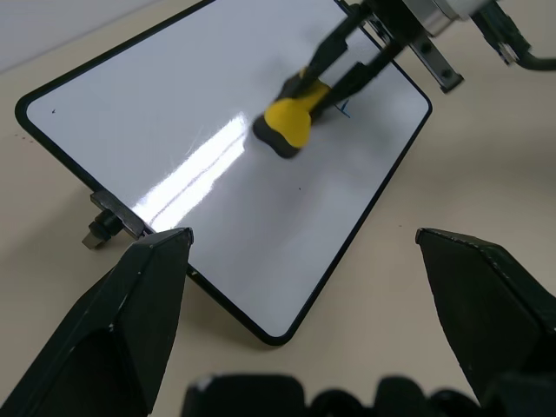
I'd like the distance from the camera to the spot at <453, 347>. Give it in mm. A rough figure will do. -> 83 millimetres
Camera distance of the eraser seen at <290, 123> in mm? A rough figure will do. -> 230 millimetres
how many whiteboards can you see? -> just one
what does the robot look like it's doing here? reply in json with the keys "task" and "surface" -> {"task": "wiping with an eraser", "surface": "whiteboard"}
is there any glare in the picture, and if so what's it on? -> yes, on the shiny white surface
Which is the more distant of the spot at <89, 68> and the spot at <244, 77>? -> The spot at <244, 77>
